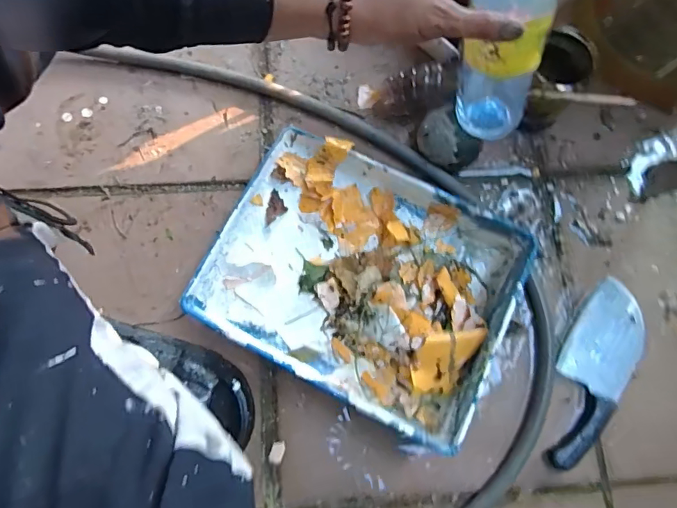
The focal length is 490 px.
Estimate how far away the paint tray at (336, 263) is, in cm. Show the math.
Edges: (224, 222), (492, 359)
Real size ≈ 38.2 cm
Size in the image = √((492 − 224)² + (359 − 222)²) = 301 px
Depth = focal length × real size ÷ size in the image = 490 × 38.2 ÷ 301 = 62.2 cm
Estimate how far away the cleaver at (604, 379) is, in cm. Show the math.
Edges: (631, 292), (545, 462)
Real size ≈ 24.4 cm
Size in the image = √((631 − 545)² + (462 − 292)²) = 191 px
Depth = focal length × real size ÷ size in the image = 490 × 24.4 ÷ 191 = 62.6 cm
